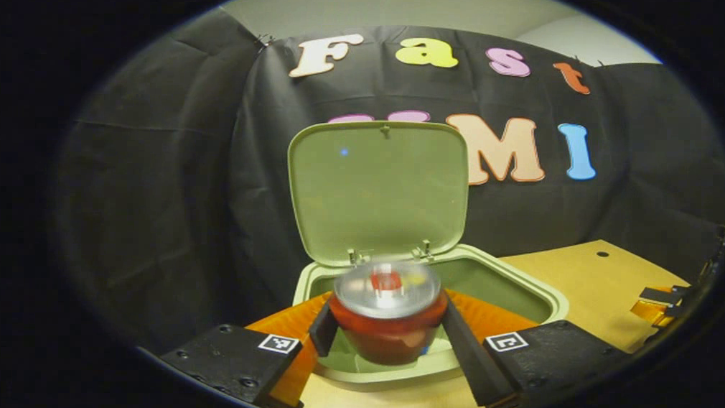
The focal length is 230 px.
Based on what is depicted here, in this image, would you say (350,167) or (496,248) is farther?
(496,248)

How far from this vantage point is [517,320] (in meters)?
0.08

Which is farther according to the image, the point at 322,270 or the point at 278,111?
the point at 278,111

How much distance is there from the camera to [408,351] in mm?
105

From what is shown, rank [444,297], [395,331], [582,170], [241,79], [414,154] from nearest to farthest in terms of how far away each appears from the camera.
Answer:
[395,331], [444,297], [414,154], [582,170], [241,79]

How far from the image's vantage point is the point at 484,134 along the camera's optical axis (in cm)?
61.9

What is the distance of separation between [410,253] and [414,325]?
0.18m

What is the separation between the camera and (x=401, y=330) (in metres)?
0.10

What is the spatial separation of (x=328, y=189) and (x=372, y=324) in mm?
177

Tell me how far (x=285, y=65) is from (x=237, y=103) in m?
0.25

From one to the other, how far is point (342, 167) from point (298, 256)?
62.6 centimetres

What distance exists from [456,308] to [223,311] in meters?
0.87

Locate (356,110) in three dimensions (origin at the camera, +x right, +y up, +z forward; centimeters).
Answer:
(-2.8, 34.6, 68.5)

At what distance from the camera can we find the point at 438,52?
60.5 cm

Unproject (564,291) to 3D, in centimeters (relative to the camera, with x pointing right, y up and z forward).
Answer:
(53.1, -27.3, 37.5)

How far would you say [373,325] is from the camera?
0.324ft

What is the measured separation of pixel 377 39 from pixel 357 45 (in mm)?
82

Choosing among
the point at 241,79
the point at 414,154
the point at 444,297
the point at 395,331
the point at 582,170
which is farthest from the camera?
the point at 241,79

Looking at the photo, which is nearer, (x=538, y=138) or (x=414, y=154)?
(x=414, y=154)

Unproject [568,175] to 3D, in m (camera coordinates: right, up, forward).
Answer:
(0.746, 0.124, 0.560)

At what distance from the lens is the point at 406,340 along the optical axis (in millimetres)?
100

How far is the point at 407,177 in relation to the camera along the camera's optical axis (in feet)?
0.81

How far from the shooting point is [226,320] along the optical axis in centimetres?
63.1
